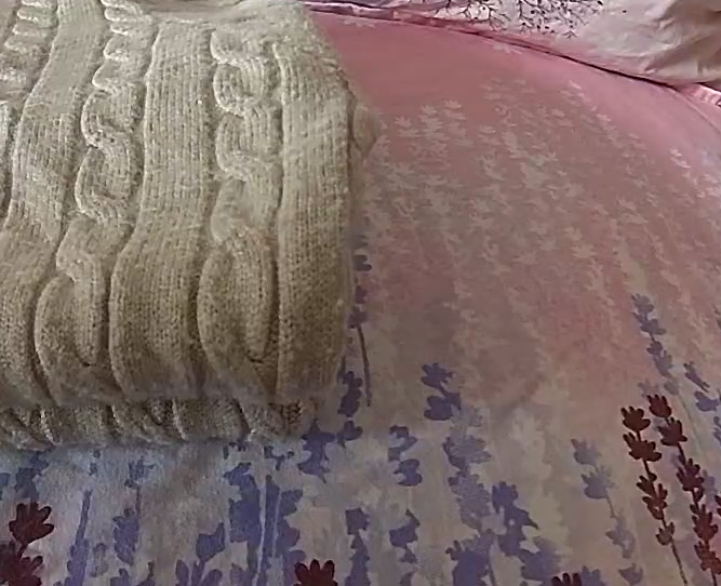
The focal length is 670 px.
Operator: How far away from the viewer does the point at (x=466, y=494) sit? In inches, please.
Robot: 5.2 inches
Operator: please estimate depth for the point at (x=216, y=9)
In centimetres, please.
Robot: 19.2 centimetres
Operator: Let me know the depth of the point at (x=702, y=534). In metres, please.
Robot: 0.136 metres
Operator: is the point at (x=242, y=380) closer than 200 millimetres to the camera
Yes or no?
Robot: yes
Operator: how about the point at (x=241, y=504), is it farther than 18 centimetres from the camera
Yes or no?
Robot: no
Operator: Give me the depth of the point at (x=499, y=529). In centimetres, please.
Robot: 12.8 centimetres
